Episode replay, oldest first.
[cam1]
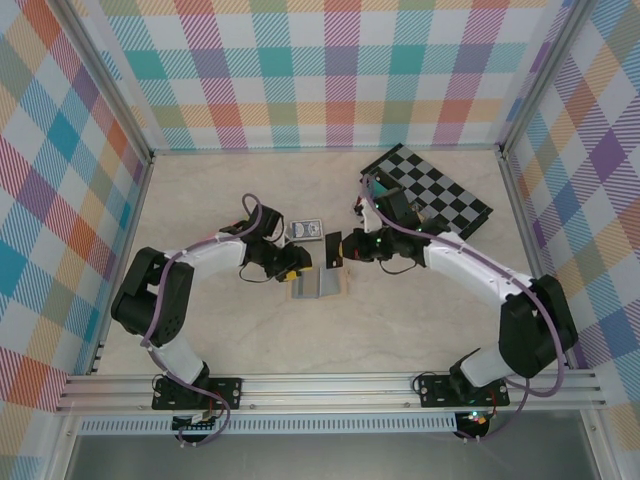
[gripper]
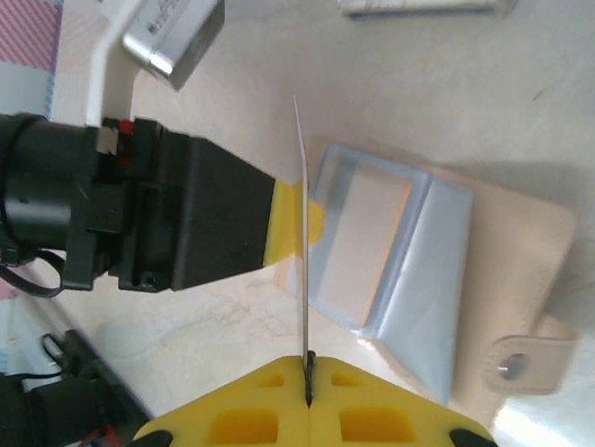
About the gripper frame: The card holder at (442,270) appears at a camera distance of 21 cm.
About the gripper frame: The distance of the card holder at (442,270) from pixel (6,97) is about 61 cm.
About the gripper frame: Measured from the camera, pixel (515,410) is 20 cm away.
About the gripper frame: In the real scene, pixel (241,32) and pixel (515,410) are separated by 29 cm, point to point.
